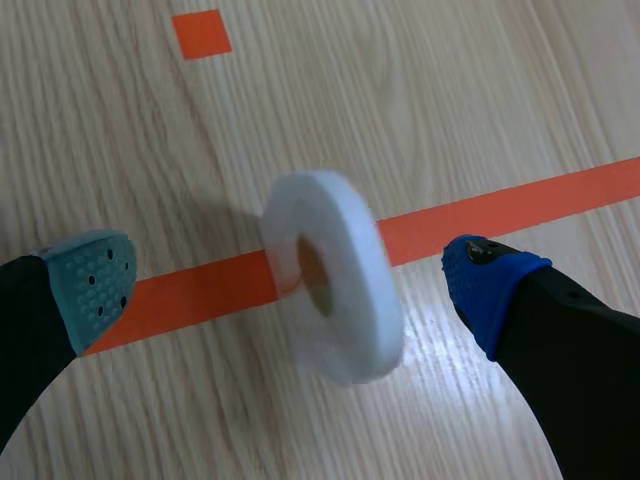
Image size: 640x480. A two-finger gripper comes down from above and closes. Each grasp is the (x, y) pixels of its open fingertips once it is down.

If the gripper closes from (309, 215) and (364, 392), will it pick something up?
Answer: No

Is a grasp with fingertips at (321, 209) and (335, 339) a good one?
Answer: No

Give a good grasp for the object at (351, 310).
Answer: [[264, 293], [386, 255]]

